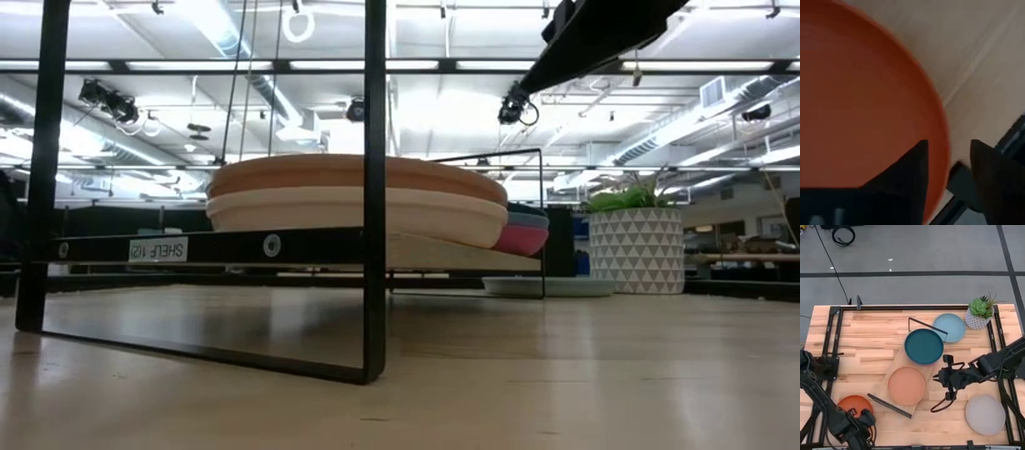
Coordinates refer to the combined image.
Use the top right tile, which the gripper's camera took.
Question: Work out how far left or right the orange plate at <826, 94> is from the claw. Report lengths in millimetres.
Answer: left 82

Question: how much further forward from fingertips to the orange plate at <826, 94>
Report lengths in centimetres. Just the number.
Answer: 3.5

